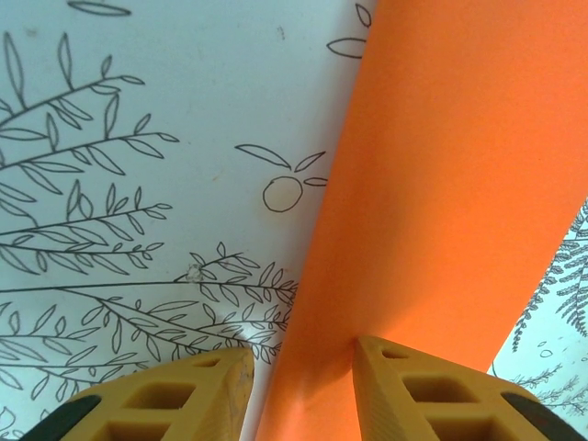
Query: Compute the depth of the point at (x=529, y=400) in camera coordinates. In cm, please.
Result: That's 6.0 cm.
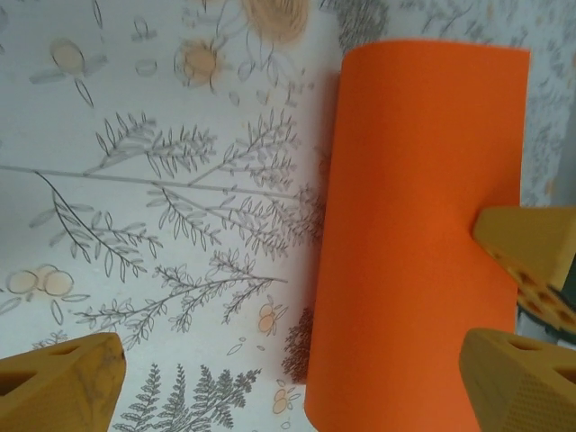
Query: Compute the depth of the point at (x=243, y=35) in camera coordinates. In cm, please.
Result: That's 15.7 cm.
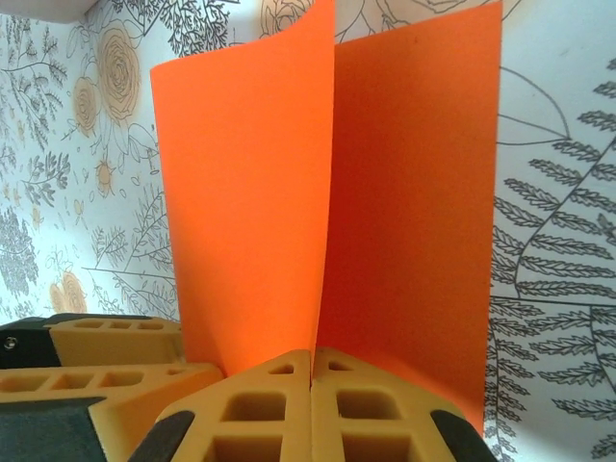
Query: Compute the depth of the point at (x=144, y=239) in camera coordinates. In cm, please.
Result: That's 18.0 cm.
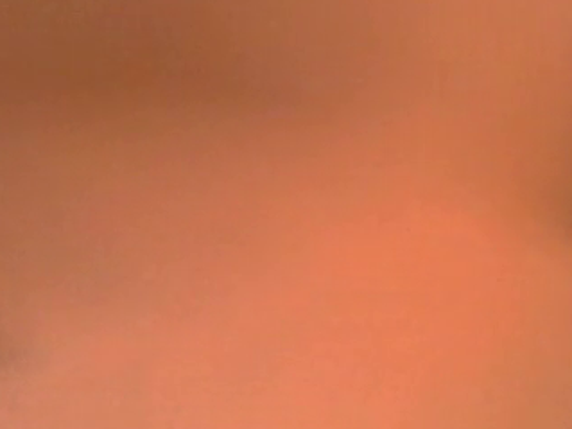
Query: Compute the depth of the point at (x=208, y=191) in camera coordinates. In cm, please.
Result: That's 12.8 cm.
